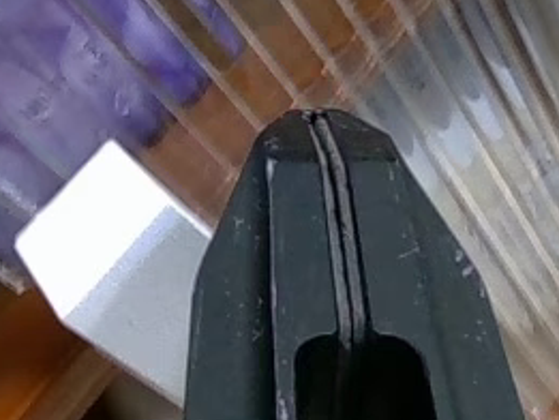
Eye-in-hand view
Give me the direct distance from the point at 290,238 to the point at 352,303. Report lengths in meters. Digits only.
0.009
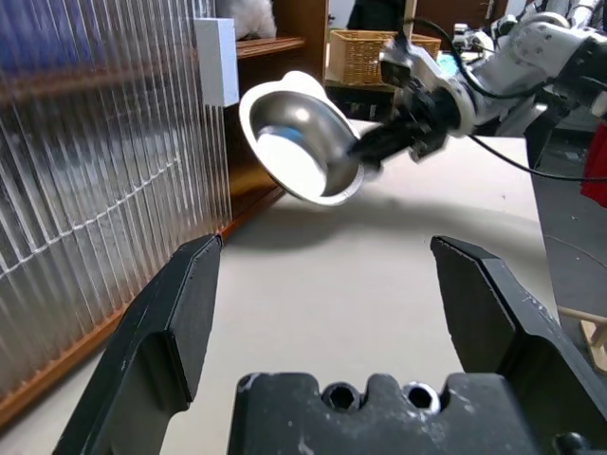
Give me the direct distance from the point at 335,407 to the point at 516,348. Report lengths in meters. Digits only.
0.037
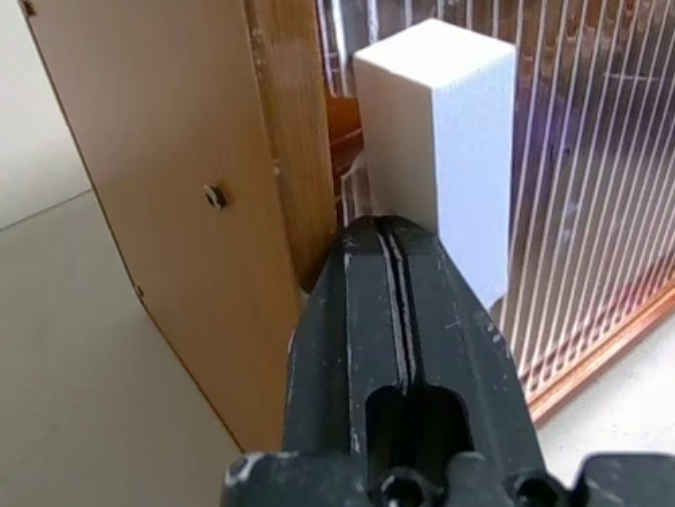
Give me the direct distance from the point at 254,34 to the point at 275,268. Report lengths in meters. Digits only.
0.042
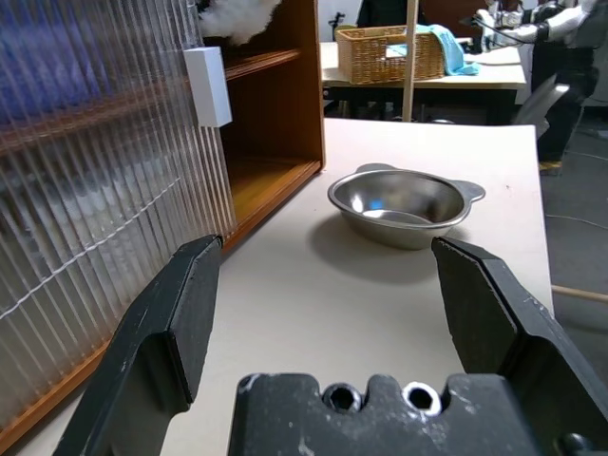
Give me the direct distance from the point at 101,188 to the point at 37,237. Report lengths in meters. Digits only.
0.045
